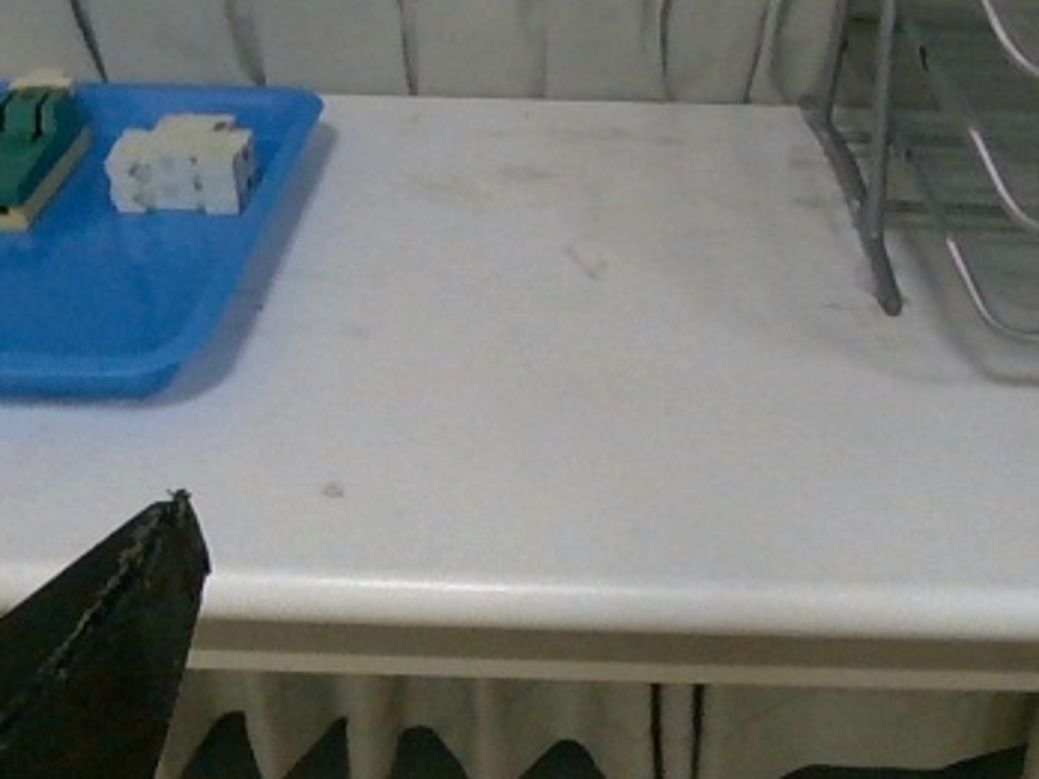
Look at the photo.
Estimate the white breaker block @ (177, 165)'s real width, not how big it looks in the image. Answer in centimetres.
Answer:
8.4 cm
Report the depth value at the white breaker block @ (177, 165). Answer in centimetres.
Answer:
67.8 cm
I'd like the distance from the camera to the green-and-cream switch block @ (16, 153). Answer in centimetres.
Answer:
69.4 cm
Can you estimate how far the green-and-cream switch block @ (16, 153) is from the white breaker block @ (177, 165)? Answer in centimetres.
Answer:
10.2 cm
